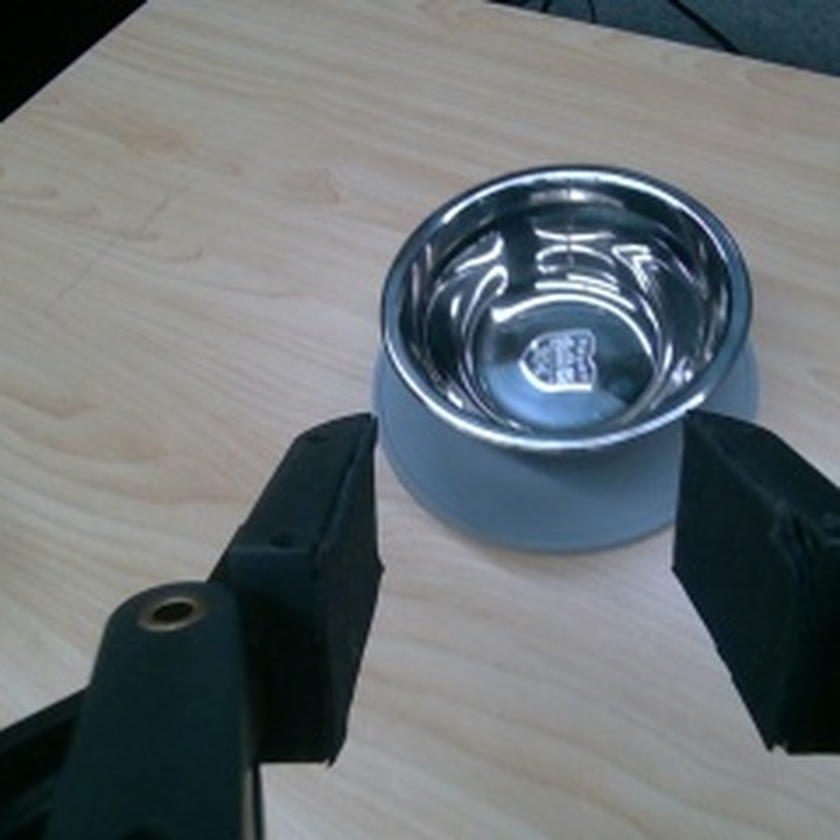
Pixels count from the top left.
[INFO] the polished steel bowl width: 5.3 in
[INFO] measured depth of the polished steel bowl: 13.0 in
